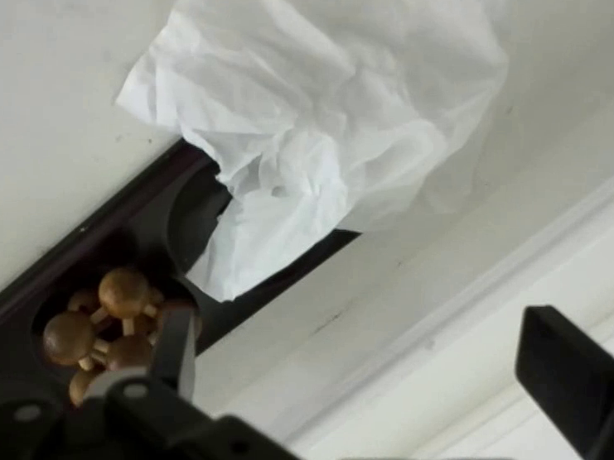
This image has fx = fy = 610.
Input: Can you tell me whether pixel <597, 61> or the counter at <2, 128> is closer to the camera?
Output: The counter at <2, 128> is nearer the lens.
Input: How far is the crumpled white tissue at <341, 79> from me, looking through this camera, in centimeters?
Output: That's 27.0cm.
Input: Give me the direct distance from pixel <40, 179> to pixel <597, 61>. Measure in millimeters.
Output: Around 297mm.
